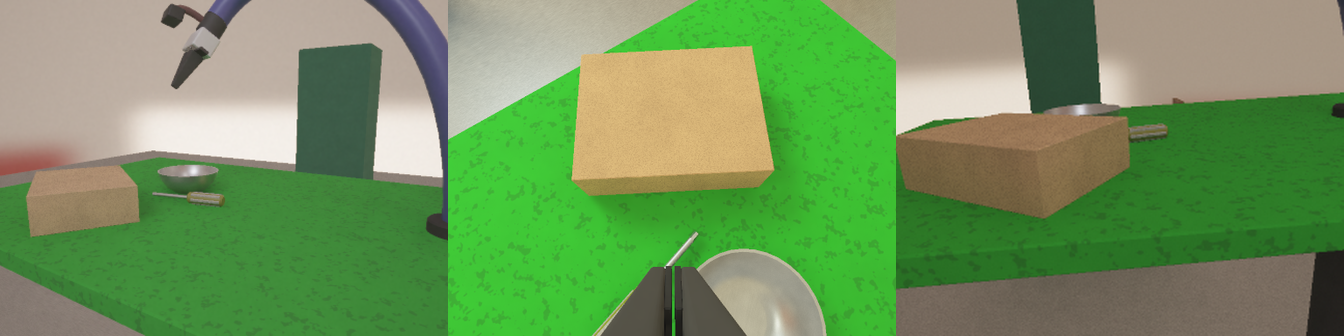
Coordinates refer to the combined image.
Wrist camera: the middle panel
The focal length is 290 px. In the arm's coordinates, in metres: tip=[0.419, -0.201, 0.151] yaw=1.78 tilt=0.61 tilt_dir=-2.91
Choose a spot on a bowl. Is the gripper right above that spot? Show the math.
Bowl: pixel (764, 294)
Where the gripper would land if lowered straight down: (675, 275)
Error right in the picture ~ 0.098 m
Error up in the picture ~ -0.020 m
Picture right, in the arm's axes = (cos(yaw), sin(yaw)) = (cos(1.78), sin(1.78)) = (-0.208, 0.978)
Picture up, in the arm's axes = (-sin(yaw), cos(yaw)) = (-0.978, -0.208)
Move = error right * picture right + error up * picture up = 0.098 * (-0.208, 0.978) + (-0.020) * (-0.978, -0.208) = (-0.001, 0.100) m
Goal = tip + move = (0.419, -0.201) + (-0.001, 0.100) = (0.418, -0.101) m
Length of the move = sqrt((-0.001)**2 + 0.100**2) = 0.100 m
Lined up (within 0.02 m)? 0.100 >= 0.02, so no
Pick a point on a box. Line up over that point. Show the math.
Box: pixel (670, 121)
Where the gripper would land if lowered straight down: (675, 275)
Error right in the picture ~ -0.005 m
Error up in the picture ~ 0.165 m
Picture right, in the arm's axes = (cos(yaw), sin(yaw)) = (cos(1.78), sin(1.78)) = (-0.208, 0.978)
Picture up, in the arm's axes = (-sin(yaw), cos(yaw)) = (-0.978, -0.208)
Move = error right * picture right + error up * picture up = -0.005 * (-0.208, 0.978) + 0.165 * (-0.978, -0.208) = (-0.160, -0.039) m
Goal = tip + move = (0.419, -0.201) + (-0.160, -0.039) = (0.259, -0.240) m
Length of the move = sqrt((-0.160)**2 + (-0.039)**2) = 0.165 m
Already lined up (within 0.02 m)? 0.165 >= 0.02, so no
